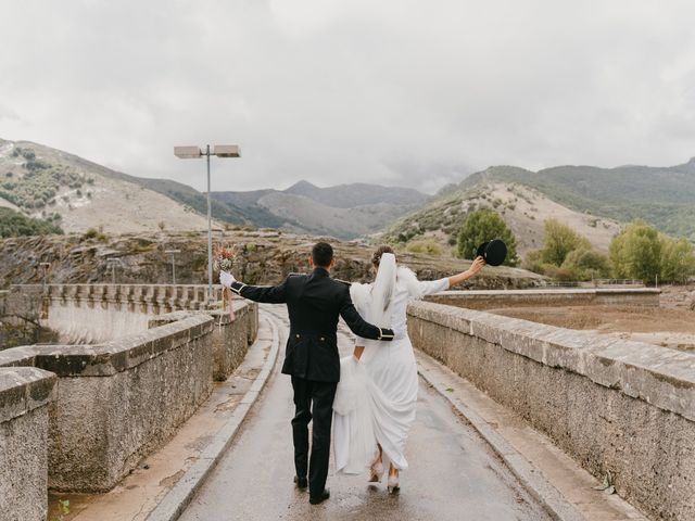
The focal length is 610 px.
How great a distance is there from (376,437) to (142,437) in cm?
233

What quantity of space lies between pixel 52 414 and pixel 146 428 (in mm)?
1199

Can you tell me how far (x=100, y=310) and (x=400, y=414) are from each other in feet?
127

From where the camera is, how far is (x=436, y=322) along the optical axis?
1333cm

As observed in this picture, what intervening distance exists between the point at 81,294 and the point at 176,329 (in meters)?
40.4

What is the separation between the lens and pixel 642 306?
2633 centimetres

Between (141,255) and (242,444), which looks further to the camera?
(141,255)

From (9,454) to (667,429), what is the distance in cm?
422

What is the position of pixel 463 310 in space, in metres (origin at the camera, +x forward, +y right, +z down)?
(11.70, 2.23, 0.97)

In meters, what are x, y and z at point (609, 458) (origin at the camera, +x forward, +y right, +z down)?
(5.10, 2.20, 1.66)

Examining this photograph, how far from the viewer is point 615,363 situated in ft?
16.5

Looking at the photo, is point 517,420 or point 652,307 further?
point 652,307

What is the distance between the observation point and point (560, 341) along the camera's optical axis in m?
6.34

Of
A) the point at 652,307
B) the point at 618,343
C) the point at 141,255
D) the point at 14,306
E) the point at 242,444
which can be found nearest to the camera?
the point at 618,343

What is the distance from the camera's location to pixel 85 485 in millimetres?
4992

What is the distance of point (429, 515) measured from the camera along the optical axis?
4.78 metres

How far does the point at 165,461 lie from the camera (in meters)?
6.04

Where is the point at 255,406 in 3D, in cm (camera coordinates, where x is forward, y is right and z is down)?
(911, -138, 219)

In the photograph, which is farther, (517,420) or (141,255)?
(141,255)

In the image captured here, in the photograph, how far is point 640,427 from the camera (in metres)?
4.61

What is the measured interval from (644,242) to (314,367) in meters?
76.4

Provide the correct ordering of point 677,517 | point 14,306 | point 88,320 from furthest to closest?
1. point 14,306
2. point 88,320
3. point 677,517

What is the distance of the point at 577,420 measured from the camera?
582 cm
